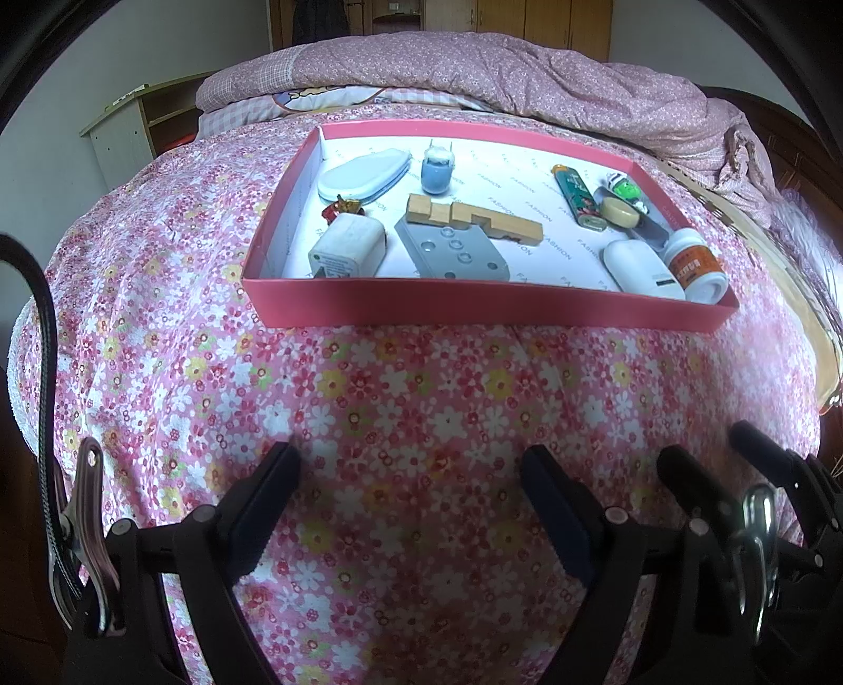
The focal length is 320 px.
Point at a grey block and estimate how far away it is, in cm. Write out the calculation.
Location: (453, 253)
Opposite edges: (402, 243), (505, 259)
Size in pixels = √((505 − 402)² + (259 − 243)²) = 104 px
True size ≈ 5.4 cm
Depth = focal length × true size ÷ size in pixels = 320 × 5.4 ÷ 104 = 16.6 cm
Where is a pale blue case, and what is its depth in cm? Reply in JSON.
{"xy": [364, 173], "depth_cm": 17.8}
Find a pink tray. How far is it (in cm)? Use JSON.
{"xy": [474, 311], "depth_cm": 13.2}
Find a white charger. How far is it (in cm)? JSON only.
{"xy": [347, 253], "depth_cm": 12.6}
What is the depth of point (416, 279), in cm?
11.4
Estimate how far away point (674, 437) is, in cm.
11.7
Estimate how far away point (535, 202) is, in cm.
19.3
